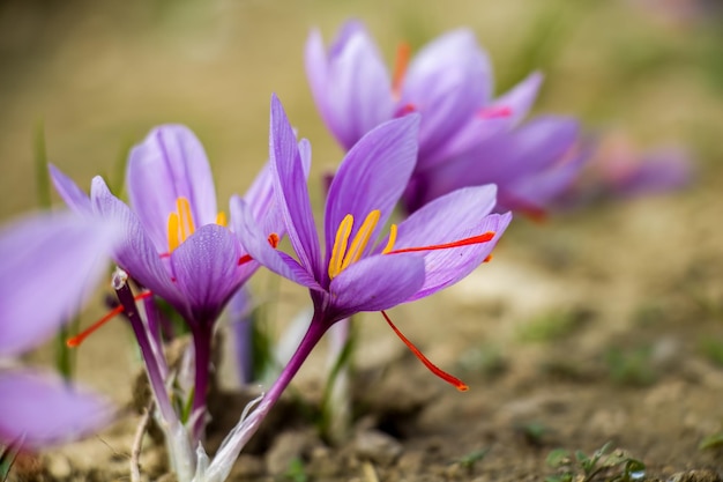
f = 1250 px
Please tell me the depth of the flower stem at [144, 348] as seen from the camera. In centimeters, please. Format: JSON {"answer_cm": 29}
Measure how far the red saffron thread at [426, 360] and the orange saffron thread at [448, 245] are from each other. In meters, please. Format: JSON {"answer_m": 0.03}
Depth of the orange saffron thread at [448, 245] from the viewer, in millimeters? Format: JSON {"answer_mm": 284}
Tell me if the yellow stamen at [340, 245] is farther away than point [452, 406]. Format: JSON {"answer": false}
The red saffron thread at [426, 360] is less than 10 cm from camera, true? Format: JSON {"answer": false}
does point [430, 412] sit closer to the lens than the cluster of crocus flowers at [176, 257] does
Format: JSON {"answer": false}
